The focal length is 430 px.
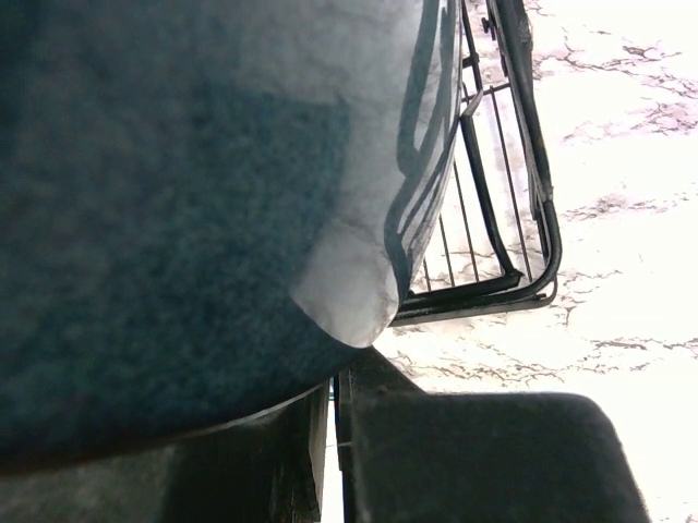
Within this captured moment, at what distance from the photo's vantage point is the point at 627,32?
0.957 feet

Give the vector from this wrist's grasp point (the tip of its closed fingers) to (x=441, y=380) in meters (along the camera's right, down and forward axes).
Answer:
(0.075, 0.072, 0.186)

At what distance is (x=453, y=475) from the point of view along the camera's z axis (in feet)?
0.099

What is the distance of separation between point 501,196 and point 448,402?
312mm

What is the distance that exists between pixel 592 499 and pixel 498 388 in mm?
313

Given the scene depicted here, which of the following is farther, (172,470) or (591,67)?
(591,67)

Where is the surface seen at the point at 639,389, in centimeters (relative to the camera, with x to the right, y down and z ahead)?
(19.2, 8.3, 28.2)

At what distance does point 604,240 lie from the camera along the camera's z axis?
0.293 m

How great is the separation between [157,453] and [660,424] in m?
0.339

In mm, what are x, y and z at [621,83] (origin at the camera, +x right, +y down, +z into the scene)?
(186, -126, 292)

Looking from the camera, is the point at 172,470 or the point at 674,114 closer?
the point at 172,470

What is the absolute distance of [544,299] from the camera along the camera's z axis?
306 millimetres

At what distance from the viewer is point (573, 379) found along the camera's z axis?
29.8 cm

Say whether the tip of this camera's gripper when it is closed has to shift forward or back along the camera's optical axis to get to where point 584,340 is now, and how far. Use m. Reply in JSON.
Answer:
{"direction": "forward", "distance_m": 0.147}

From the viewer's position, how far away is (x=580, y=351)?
29.7 cm

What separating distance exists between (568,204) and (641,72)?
99 mm

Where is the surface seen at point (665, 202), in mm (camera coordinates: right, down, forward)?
(208, -41, 280)

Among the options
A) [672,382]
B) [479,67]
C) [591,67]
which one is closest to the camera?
[672,382]

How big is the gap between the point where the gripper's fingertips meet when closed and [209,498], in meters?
0.116

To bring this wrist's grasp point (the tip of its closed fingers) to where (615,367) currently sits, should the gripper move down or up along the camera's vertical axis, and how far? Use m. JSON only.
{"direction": "down", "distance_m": 0.051}

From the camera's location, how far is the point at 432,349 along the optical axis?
339mm

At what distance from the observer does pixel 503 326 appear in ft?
1.044

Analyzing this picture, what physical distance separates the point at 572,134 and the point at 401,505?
0.333 metres

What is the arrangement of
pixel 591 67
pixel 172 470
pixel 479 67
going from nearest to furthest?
pixel 172 470 → pixel 591 67 → pixel 479 67

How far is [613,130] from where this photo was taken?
29.3cm

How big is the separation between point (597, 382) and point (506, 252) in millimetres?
109

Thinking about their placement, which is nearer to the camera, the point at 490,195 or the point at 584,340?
the point at 584,340
